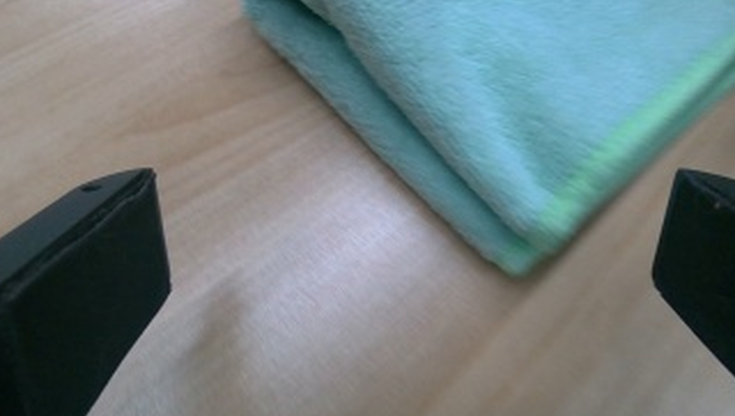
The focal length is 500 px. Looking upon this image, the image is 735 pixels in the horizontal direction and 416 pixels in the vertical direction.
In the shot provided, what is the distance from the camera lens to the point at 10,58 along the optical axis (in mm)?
147

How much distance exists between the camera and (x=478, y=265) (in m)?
0.128

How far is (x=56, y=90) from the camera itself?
0.143 meters

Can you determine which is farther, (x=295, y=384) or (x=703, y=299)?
(x=295, y=384)

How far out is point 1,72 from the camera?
0.145 meters

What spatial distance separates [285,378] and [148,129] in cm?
7.8

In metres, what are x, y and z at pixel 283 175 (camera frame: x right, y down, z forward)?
(-0.023, -0.009, 0.136)

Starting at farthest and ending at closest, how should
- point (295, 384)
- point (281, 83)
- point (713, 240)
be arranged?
point (281, 83) > point (295, 384) > point (713, 240)

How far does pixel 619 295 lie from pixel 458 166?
0.054 m

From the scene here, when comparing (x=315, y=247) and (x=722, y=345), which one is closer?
(x=722, y=345)

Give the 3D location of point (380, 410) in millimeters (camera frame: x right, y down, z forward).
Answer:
(3, 46, 114)

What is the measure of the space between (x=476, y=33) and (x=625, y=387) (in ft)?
0.307

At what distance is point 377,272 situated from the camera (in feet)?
0.414

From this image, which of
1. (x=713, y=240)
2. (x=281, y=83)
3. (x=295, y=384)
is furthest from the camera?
(x=281, y=83)

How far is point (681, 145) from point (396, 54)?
0.092 metres

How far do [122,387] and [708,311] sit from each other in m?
0.115

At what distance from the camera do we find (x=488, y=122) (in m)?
0.117

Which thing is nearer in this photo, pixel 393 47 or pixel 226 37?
pixel 393 47

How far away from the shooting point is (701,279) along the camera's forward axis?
0.072 meters

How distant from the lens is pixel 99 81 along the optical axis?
14.5 centimetres

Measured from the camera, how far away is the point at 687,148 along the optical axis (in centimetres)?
14.5

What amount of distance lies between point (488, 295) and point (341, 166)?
52mm

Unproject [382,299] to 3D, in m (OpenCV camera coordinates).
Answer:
(0.004, 0.023, 0.123)
